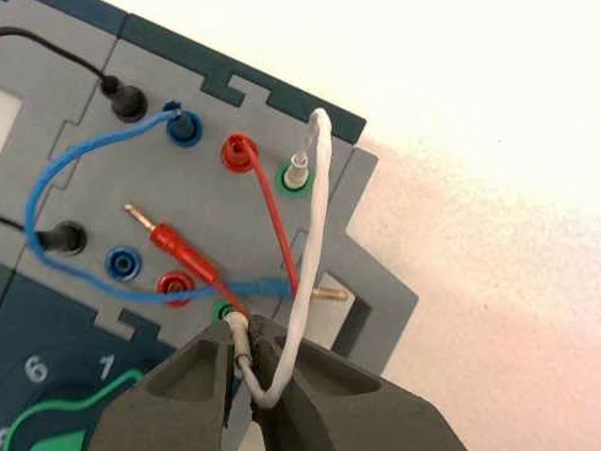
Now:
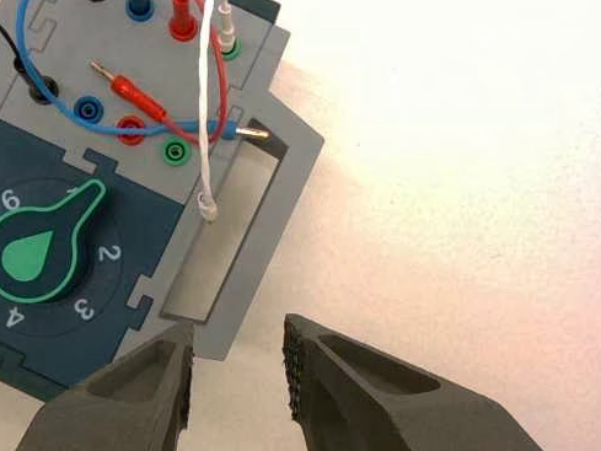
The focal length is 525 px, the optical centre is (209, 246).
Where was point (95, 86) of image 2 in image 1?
[130, 233]
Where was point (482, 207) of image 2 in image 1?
[600, 314]
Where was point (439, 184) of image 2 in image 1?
[546, 287]
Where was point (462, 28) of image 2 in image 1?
[589, 88]
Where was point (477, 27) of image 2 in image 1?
out of view
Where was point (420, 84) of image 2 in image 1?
[530, 161]
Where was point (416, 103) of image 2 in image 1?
[522, 186]
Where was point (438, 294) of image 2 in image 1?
[537, 416]
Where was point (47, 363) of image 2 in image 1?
out of view
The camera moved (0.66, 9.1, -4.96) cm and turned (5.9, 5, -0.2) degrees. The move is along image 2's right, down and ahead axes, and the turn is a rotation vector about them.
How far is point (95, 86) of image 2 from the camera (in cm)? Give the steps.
Same point in image 1: (130, 233)
Lens distortion: small
Without the rotation = (130, 233) rotated by (-5.9, -5, 0.2) degrees = (82, 287)
Shift in y = 287 − 86 = 201 px
Pixels from centre = 287 − 246 = 41 px
Depth = (focal length × move down − pixels from centre × move ahead) / shift = (525 × 9.1 − 41 × (-4.96)) / 201 = (4777.5 − (-203.36)) / 201 = 4980.86 / 201 = 24.8 cm
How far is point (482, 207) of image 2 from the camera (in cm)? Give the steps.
Same point in image 1: (600, 314)
Lens distortion: small
Without the rotation = (600, 314) rotated by (-5.9, -5, 0.2) degrees = (539, 366)
Shift in y = 366 − 207 = 159 px
Pixels from centre = 366 − 246 = 120 px
Depth = (focal length × move down − pixels from centre × move ahead) / shift = (525 × 9.1 − 120 × (-4.96)) / 159 = (4777.5 − (-595.2)) / 159 = 5372.7 / 159 = 33.8 cm
